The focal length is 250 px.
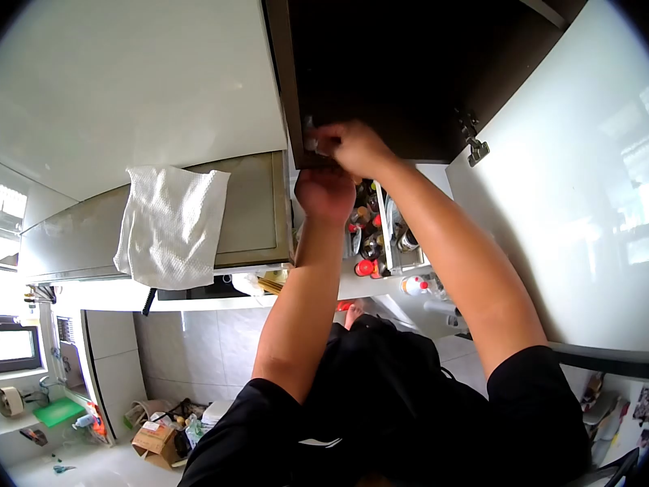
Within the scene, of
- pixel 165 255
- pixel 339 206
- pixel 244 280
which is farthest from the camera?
pixel 244 280

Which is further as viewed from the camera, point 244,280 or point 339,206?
point 244,280

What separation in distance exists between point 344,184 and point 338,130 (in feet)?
0.364

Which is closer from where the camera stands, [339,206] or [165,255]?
[165,255]

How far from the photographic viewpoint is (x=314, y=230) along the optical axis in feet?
1.263

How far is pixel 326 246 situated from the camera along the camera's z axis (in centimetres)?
38.1

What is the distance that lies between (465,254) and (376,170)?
16.5 cm

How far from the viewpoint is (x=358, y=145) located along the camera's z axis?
12.97 inches

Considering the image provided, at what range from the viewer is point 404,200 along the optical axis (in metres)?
0.329

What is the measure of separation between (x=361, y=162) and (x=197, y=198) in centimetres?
23.5

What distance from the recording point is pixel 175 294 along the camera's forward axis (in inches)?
43.29

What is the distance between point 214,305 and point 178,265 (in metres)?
0.954

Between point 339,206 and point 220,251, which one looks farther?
point 339,206

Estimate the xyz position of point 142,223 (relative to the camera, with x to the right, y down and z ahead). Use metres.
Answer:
(-0.277, -0.033, 0.304)

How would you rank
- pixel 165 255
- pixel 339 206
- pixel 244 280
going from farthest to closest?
pixel 244 280 > pixel 339 206 > pixel 165 255

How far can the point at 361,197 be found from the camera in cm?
94.1

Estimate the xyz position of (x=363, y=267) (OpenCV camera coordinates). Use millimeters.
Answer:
(158, 95, 992)

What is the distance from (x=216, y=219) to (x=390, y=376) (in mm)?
321

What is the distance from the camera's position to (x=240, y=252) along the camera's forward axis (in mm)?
309

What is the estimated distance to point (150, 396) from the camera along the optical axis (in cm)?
136.7

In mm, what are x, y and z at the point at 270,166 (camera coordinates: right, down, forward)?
(-76, -109, 334)

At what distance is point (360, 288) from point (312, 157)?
0.748m

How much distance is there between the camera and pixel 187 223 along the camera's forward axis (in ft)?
1.011
